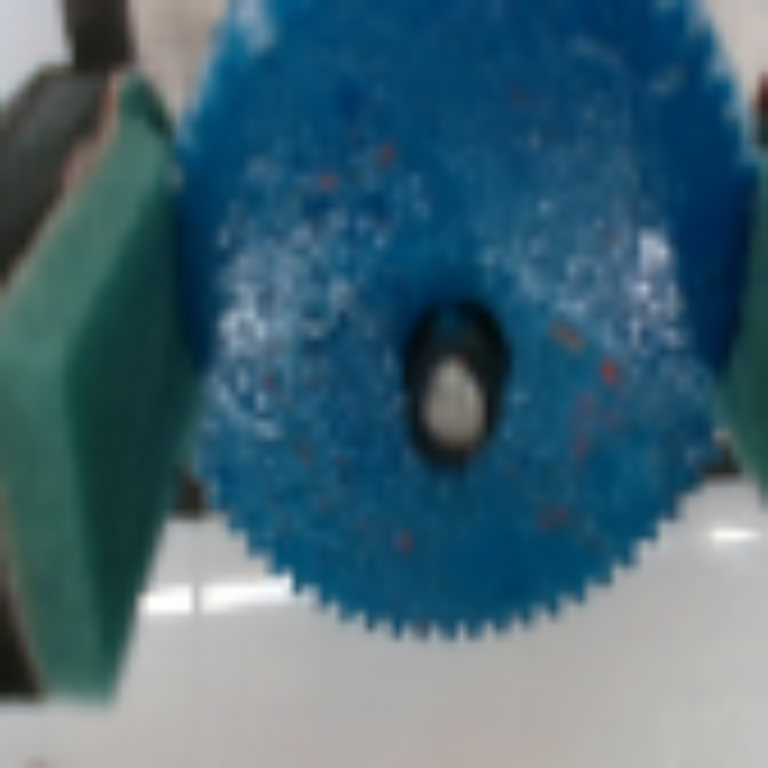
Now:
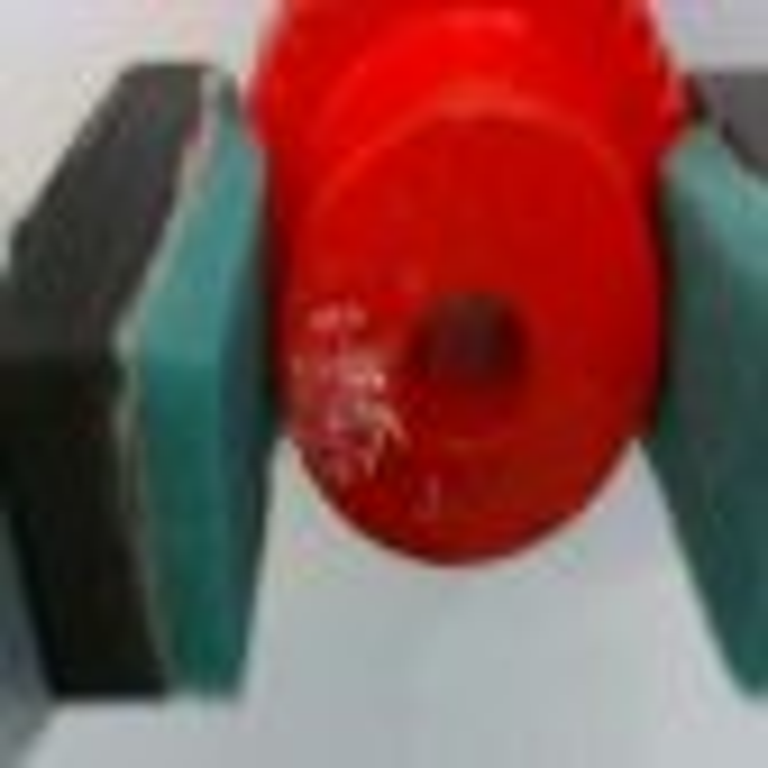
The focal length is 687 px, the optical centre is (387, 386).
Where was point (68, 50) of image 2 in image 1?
out of view
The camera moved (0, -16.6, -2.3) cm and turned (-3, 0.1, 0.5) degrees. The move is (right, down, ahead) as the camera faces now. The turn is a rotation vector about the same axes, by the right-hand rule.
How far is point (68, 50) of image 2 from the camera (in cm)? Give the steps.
Same point in image 1: out of view, so can't triangulate
Depth by eye ≈ 26.2 cm
